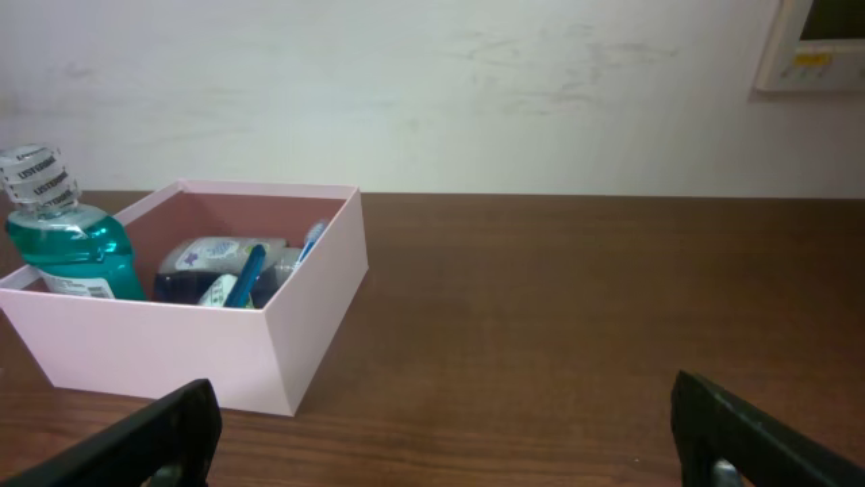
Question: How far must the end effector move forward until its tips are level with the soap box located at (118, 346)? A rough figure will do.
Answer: 16 centimeters forward.

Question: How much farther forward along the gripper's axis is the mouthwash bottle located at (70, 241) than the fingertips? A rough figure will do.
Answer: Roughly 17 centimeters.

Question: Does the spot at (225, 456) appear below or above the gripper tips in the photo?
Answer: In the photo, the spot at (225, 456) is below the gripper tips.

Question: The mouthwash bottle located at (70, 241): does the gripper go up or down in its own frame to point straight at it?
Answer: Move down.

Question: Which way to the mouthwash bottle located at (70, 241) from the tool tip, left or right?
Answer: Pretty sure it's left.

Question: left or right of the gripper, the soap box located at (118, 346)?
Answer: That's left.

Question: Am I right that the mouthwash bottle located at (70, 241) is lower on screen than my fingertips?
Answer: No.

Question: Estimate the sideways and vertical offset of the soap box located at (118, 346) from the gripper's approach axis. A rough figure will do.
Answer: You'd move 20 centimeters left and 11 centimeters down.

